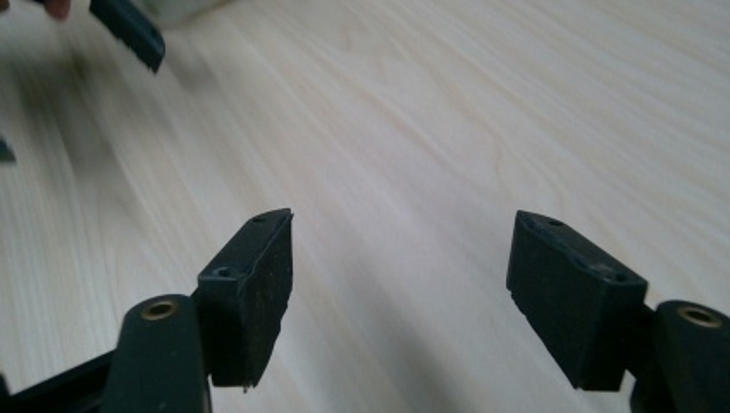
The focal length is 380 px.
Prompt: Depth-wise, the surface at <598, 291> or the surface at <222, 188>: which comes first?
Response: the surface at <598, 291>

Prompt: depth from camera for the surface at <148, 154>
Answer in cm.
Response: 20.9 centimetres

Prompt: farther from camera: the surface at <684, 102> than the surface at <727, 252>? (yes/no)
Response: yes

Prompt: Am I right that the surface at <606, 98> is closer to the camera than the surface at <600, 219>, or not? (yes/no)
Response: no

